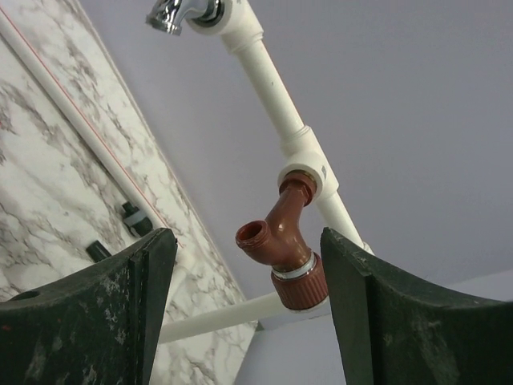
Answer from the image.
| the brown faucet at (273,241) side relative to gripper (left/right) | right |
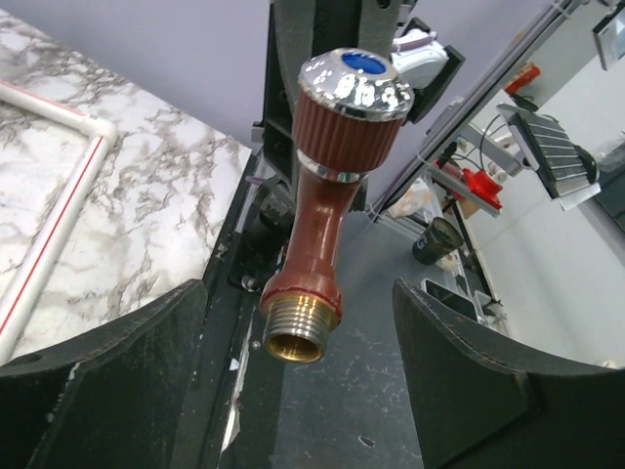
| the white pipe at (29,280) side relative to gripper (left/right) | left |
